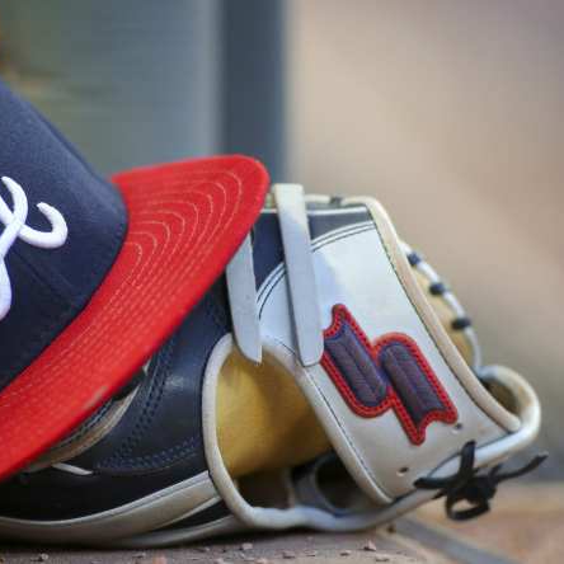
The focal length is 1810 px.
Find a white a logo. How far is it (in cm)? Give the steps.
Location: (6, 236)
Edge pixels: (3, 318), (4, 177)
Size in pixels = sqrt((4 - 3)**2 + (318 - 177)**2) = 141 px
Actual size ~ 5.3 cm
Distance = focal length * actual size / size in pixels = 1810 * 5.3 / 141 = 68.0 cm
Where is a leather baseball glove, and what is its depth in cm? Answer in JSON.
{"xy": [287, 403], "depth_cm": 72.0}
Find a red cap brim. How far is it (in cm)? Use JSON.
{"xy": [99, 335], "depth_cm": 66.8}
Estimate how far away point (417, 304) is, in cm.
71.7
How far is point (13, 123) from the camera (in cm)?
71.3
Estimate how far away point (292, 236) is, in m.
0.714
